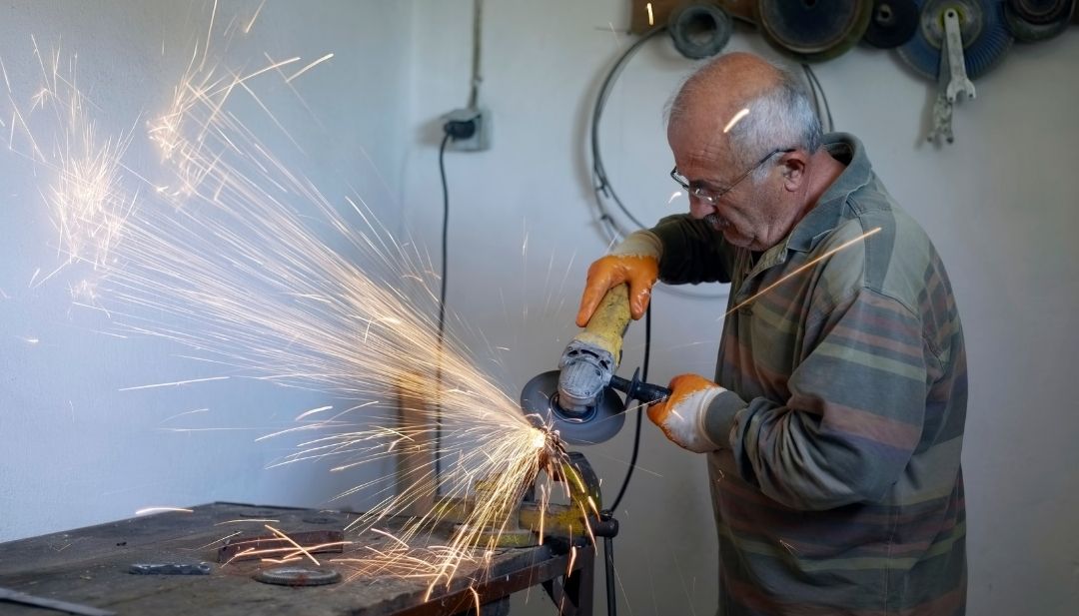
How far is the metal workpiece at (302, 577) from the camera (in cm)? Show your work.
Edge pixels: (253, 576), (341, 576)
Real size: about 15.1 cm
Size in the image = 341 - 253 = 88 px
Focal length: about 1060 px
Depth = focal length * real size / size in the image = 1060 * 15.1 / 88 = 181.9 cm
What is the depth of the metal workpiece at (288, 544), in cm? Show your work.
Edge pixels: (217, 550), (344, 539)
Real size: about 24.7 cm
Size in the image = sqrt((344 - 217)^2 + (550 - 539)^2) = 127 px
Depth = focal length * real size / size in the image = 1060 * 24.7 / 127 = 206.2 cm
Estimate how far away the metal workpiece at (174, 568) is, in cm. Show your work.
Edge pixels: (127, 568), (212, 568)
Real size: about 14.9 cm
Size in the image = 212 - 127 = 85 px
Depth = focal length * real size / size in the image = 1060 * 14.9 / 85 = 185.8 cm
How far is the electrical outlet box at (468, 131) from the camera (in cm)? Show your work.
Edge pixels: (441, 128), (489, 128)
Real size: about 17.1 cm
Size in the image = 489 - 441 = 48 px
Depth = focal length * real size / size in the image = 1060 * 17.1 / 48 = 377.6 cm
